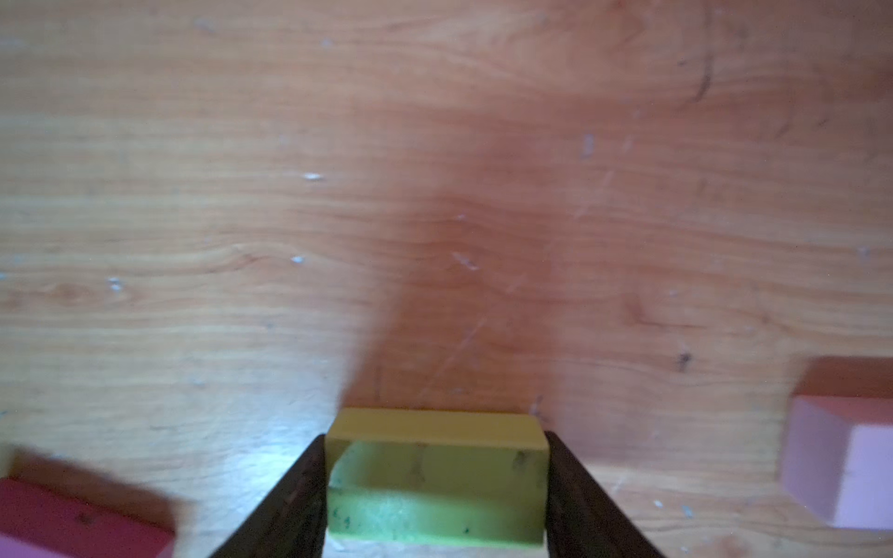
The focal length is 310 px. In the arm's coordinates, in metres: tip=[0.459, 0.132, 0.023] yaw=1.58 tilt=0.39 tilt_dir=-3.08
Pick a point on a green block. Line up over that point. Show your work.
Green block: at (435, 488)
Where the gripper would land: (440, 453)
Error right in the image ≈ -0.001 m
Error up in the image ≈ 0.000 m
Image right, in the arm's axes = (cos(yaw), sin(yaw)) = (cos(1.58), sin(1.58)) = (-0.009, 1.000)
Image up, in the arm's axes = (-sin(yaw), cos(yaw)) = (-1.000, -0.009)
Move = error right × image right + error up × image up = -0.001 × (-0.009, 1.000) + 0.000 × (-1.000, -0.009) = (0.000, -0.001) m
Target = tip + move = (0.459, 0.132) + (0.000, -0.001) = (0.459, 0.131) m
Length of the move = √(0.000² + (-0.001)²) = 0.001 m
Lined up before the move (within 0.02 m)? 0.001 < 0.02, so yes
